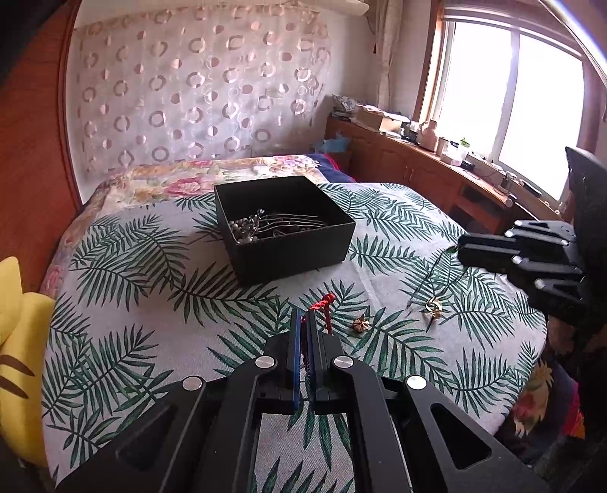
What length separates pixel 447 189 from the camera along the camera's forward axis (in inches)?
46.46

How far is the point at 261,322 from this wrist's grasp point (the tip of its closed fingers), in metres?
0.08

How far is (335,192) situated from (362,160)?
1580 millimetres

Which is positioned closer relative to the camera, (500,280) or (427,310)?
(427,310)

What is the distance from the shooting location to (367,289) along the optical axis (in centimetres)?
24.8

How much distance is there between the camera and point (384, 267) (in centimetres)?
27.8

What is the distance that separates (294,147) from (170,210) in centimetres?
204.3

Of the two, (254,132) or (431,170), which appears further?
(254,132)

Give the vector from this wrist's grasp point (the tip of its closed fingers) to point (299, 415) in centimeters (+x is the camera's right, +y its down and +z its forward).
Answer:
(-0.2, 7.9, 1.2)

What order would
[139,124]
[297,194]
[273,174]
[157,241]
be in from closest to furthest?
[157,241] → [297,194] → [273,174] → [139,124]

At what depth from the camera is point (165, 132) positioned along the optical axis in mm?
1484

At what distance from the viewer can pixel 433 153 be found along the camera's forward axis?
53.43 inches

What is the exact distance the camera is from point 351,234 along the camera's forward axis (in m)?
0.25

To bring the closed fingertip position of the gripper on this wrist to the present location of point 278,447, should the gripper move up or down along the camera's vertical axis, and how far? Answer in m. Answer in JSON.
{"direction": "down", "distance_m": 0.096}

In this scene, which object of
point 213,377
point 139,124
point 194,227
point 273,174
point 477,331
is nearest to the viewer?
point 213,377

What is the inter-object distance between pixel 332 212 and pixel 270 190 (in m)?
0.09

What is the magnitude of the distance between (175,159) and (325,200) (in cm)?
197.4

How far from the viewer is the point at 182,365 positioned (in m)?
0.16

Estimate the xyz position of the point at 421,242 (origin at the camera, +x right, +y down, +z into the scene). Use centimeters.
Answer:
(18.8, -2.5, 33.5)

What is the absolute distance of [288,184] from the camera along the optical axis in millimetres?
309

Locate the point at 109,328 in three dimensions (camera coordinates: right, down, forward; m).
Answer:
(-0.186, 0.068, 0.159)

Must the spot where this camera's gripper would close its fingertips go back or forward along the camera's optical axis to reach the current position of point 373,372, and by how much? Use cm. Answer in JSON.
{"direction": "back", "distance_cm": 6.0}

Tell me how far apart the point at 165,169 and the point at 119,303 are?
121.8 centimetres

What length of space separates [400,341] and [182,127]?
208.9 cm

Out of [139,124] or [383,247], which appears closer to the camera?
[383,247]

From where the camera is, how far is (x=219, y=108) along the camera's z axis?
1.58m

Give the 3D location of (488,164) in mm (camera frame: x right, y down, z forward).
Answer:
(1275, -644, 1127)
